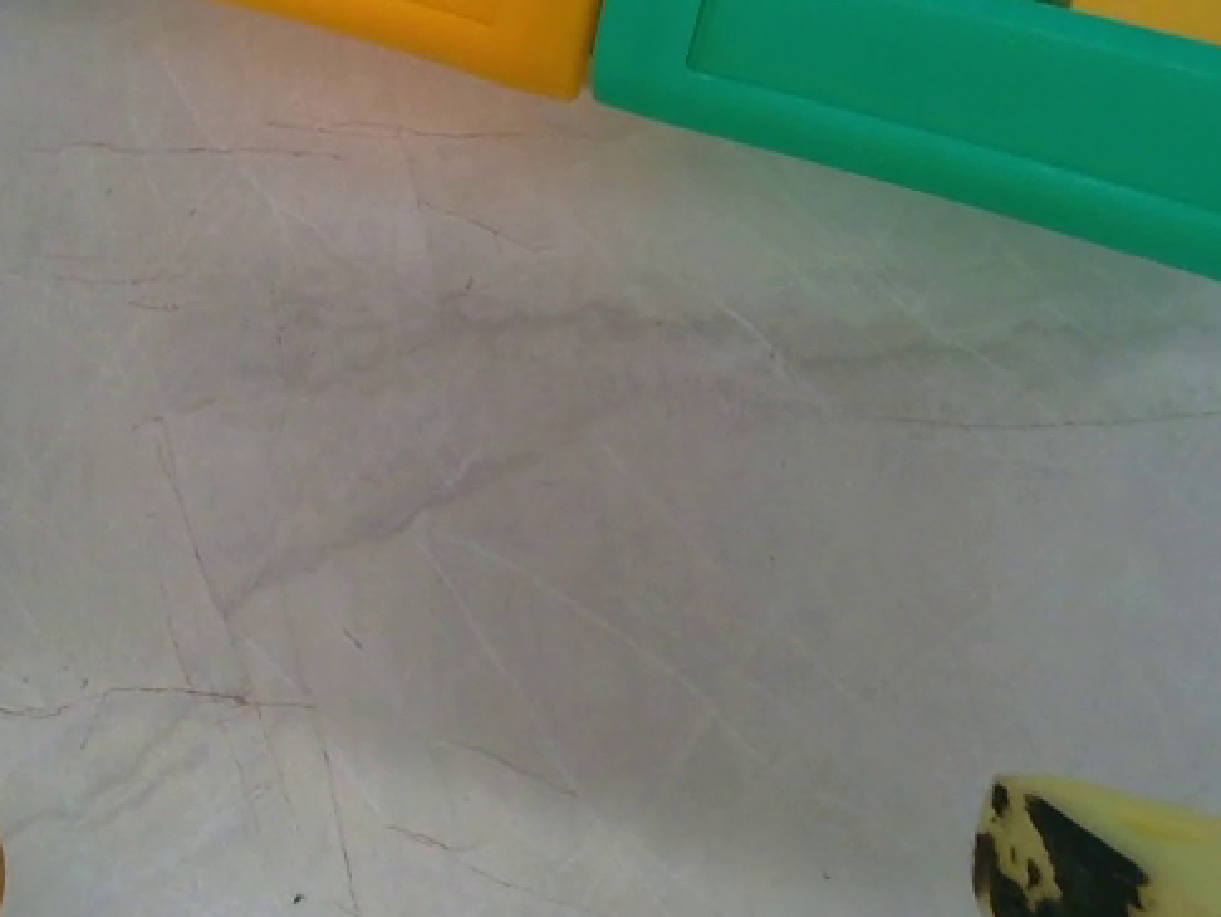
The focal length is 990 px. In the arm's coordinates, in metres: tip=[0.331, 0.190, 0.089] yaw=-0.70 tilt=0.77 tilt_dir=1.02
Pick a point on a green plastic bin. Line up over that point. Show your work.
Green plastic bin: pixel (812, 16)
Spot straight below the gripper: (550, 805)
Error right in the picture ≈ 0.047 m
Error up in the picture ≈ 0.112 m
Picture right, in the arm's axes = (cos(yaw), sin(yaw)) = (cos(-0.70), sin(-0.70)) = (0.765, -0.644)
Picture up, in the arm's axes = (-sin(yaw), cos(yaw)) = (0.644, 0.765)
Move = error right × picture right + error up × picture up = 0.047 × (0.765, -0.644) + 0.112 × (0.644, 0.765) = (0.108, 0.055) m
New position = tip + move = (0.331, 0.190) + (0.108, 0.055) = (0.439, 0.245) m
Distance to move = √(0.108² + 0.055²) = 0.121 m
Already lined up (within 0.02 m)? 0.121 ≥ 0.02, so no
